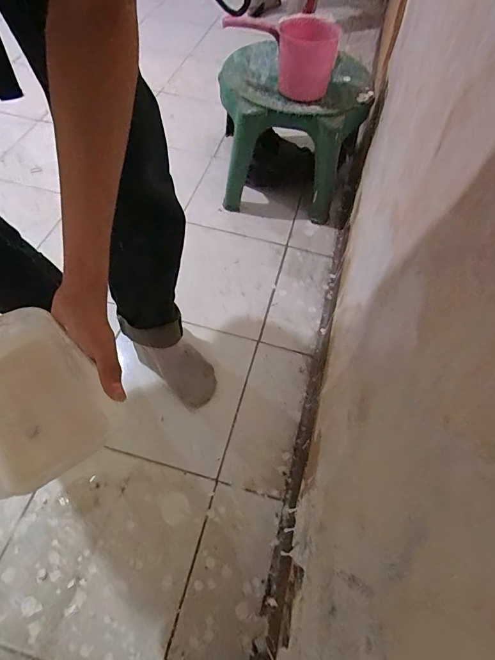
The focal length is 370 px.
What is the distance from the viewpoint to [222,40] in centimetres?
145.8

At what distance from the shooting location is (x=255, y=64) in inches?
38.34

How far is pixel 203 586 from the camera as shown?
1.925 ft

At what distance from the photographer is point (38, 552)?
60.1 centimetres

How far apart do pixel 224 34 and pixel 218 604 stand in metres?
1.822

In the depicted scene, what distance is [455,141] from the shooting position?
0.961ft

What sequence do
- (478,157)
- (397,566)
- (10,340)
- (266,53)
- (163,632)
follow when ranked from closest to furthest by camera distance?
(397,566), (478,157), (10,340), (163,632), (266,53)

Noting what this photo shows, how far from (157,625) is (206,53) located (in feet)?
6.059

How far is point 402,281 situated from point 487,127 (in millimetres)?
130

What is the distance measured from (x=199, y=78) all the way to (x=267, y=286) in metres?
1.163

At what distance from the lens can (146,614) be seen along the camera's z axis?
0.564 metres

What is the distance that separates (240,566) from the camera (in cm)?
60.1

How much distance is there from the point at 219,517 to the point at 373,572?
44.6cm

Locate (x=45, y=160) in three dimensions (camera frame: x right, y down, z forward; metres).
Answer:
(-0.624, -0.522, 1.126)

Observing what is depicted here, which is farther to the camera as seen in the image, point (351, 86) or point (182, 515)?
point (351, 86)

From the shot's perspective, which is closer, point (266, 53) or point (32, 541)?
point (32, 541)

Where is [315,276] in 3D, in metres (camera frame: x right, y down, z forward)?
(0.175, -0.137, 0.940)

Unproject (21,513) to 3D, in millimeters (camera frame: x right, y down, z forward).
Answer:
(-387, 315, 625)

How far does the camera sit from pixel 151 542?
61.4cm

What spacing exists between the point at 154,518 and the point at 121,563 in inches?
3.09

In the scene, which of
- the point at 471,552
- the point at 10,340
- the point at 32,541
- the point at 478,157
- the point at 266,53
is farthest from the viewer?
the point at 266,53

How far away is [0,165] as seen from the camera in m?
1.113
